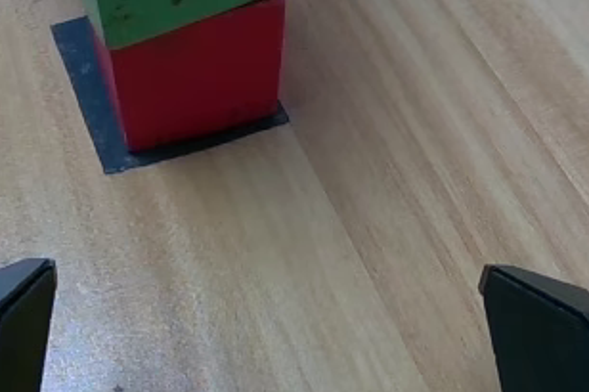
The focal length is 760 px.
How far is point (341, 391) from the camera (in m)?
0.16
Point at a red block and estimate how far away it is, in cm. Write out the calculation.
Pixel: (205, 79)
Endpoints: (110, 93), (282, 55)
Size in pixels = √((282 - 110)² + (93 - 55)²) = 176 px
Real size ≈ 4.2 cm
Distance from the camera = focal length × real size / size in pixels = 760 × 4.2 / 176 = 18.1 cm
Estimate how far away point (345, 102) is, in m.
0.20
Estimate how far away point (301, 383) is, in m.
0.16
